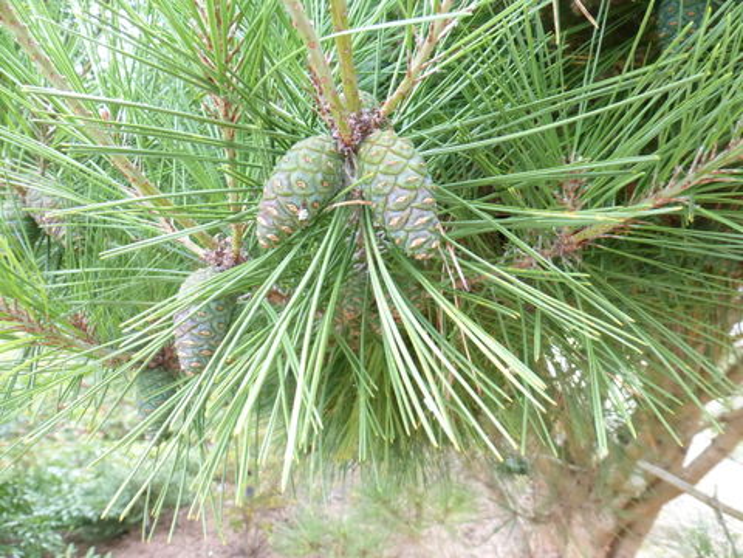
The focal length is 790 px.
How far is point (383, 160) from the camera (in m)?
0.312
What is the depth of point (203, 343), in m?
0.383
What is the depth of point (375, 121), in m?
0.335
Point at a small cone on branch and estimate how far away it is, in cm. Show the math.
Pixel: (400, 192)
Edge pixels: (375, 132), (426, 258)
Apparent size = √((426 - 375)² + (258 - 132)²) = 136 px
True size ≈ 5.3 cm
Depth = focal length · true size / apparent size = 790 · 5.3 / 136 = 30.8 cm
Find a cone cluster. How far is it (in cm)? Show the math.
Pixel: (375, 179)
Edge pixels: (265, 185), (432, 192)
Apparent size = √((432 - 265)² + (192 - 185)²) = 167 px
True size ≈ 6.7 cm
Depth = focal length · true size / apparent size = 790 · 6.7 / 167 = 31.7 cm
